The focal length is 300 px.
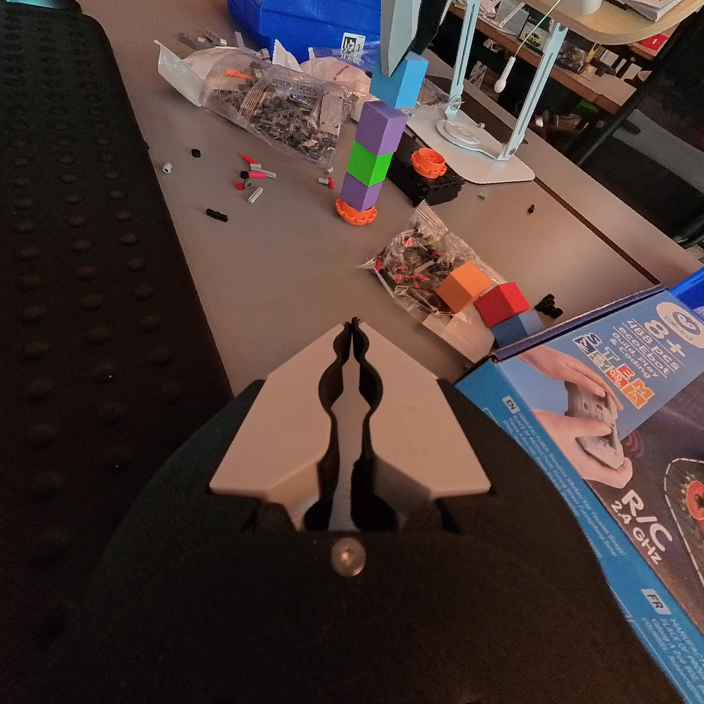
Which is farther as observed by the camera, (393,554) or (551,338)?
(551,338)

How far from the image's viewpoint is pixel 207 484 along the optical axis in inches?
2.53

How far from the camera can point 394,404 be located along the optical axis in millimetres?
86

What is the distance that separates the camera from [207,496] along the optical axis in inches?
2.44

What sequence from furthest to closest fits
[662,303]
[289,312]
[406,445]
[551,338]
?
[662,303] → [289,312] → [551,338] → [406,445]

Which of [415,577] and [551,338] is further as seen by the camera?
[551,338]

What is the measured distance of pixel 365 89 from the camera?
0.38 m

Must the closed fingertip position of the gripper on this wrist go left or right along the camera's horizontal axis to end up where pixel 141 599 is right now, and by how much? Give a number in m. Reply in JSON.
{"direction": "left", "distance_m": 0.032}

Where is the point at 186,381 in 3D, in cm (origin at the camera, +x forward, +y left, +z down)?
(14.5, 8.1, 1.4)

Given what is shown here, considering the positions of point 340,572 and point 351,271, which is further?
point 351,271

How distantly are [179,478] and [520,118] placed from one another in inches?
20.91

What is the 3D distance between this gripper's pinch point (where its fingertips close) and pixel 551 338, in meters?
0.12

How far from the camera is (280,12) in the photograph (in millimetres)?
397

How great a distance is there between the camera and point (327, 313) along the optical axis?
21.8cm

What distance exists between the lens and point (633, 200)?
3.642 ft

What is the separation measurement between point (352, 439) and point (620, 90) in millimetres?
2267

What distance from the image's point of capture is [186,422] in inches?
5.30

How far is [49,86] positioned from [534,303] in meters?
0.46

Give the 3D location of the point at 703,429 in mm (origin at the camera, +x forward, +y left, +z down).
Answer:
(164, -195, 43)

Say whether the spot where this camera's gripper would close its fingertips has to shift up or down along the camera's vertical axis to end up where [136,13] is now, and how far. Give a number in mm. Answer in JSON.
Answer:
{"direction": "up", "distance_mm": 450}

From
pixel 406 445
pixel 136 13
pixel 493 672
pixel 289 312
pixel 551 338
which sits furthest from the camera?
pixel 136 13

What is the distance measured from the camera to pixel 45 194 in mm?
182

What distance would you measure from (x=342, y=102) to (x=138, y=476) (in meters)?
0.43

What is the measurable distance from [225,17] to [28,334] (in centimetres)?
63.8

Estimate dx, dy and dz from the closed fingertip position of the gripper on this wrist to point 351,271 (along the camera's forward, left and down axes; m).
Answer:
(0.096, 0.001, -0.053)

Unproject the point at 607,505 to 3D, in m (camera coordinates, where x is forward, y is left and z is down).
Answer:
(0.125, -0.108, 0.065)

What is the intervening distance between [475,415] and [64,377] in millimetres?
170
